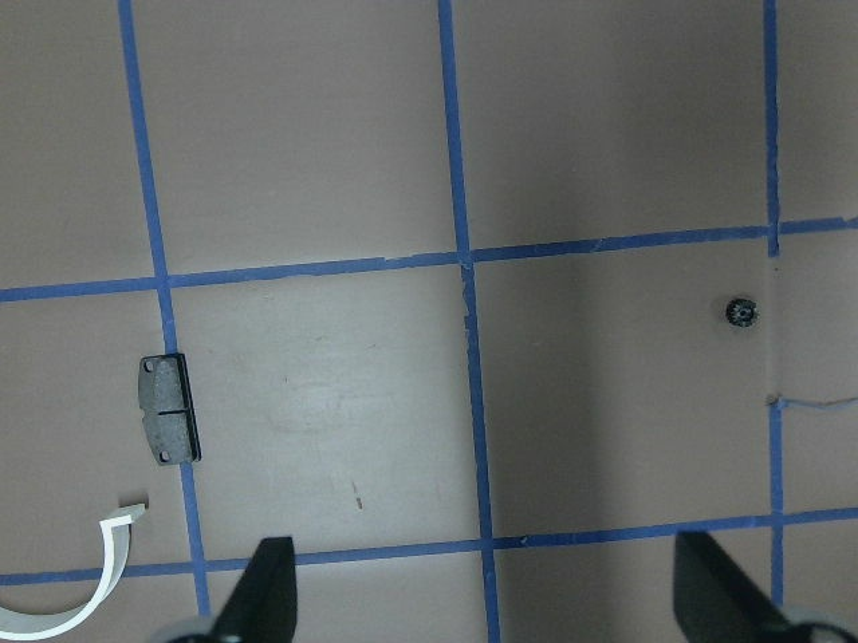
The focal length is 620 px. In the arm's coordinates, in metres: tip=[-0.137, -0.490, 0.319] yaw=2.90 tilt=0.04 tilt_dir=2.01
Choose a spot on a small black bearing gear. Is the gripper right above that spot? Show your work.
Small black bearing gear: pixel (743, 314)
Spot straight below the gripper: (437, 340)
Error right in the picture ≈ 0.239 m
Error up in the picture ≈ 0.017 m
Picture right, in the arm's axes = (cos(yaw), sin(yaw)) = (cos(2.90), sin(2.90)) = (-0.971, 0.239)
Picture up, in the arm's axes = (-sin(yaw), cos(yaw)) = (-0.239, -0.971)
Move = error right * picture right + error up * picture up = 0.239 * (-0.971, 0.239) + 0.017 * (-0.239, -0.971) = (-0.236, 0.041) m
New position = tip + move = (-0.137, -0.490) + (-0.236, 0.041) = (-0.373, -0.449) m
Distance to move = sqrt((-0.236)^2 + 0.041^2) = 0.240 m
Lined up (within 0.02 m)? 0.240 >= 0.02, so no
